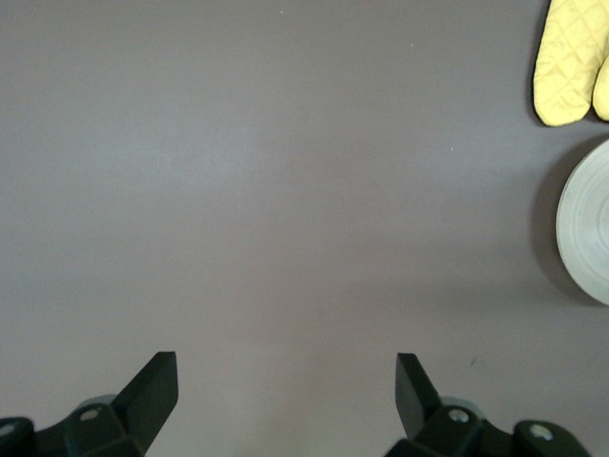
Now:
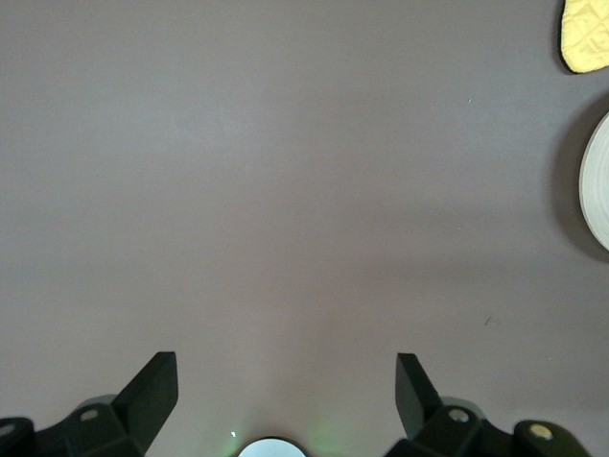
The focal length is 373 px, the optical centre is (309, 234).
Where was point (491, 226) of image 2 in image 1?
[474, 266]
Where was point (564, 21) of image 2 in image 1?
[535, 80]
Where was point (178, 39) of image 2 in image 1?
[178, 86]
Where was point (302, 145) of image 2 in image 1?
[293, 186]
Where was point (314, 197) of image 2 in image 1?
[303, 236]
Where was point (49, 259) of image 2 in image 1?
[38, 293]
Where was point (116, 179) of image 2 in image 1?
[111, 215]
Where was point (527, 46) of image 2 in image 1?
[503, 100]
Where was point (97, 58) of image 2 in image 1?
[99, 101]
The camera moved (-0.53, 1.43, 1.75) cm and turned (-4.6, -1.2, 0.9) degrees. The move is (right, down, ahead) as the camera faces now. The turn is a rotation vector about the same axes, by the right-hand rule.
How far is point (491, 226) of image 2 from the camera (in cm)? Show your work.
Same point in image 1: (474, 266)
Lens distortion: small
With the camera's turn undone = (474, 266) rotated by (4.6, 1.2, -0.9) degrees = (483, 233)
Disparity in x = 483 - 491 = -8 px, too small to triangulate
Depth by eye: about 62.2 cm
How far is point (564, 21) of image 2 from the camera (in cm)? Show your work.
Same point in image 1: (535, 80)
Lens distortion: small
With the camera's turn undone = (535, 80) rotated by (4.6, 1.2, -0.9) degrees = (552, 37)
Disparity in y = 37 - 21 = 16 px
Pixels from centre = 37 - 234 = -197 px
Depth = (focal length * move down - pixels from centre * move ahead) / disparity = (373 * 1.43 - (-197) * 1.75) / 16 = (533.39 - (-344.75)) / 16 = 878.14 / 16 = 54.9 cm
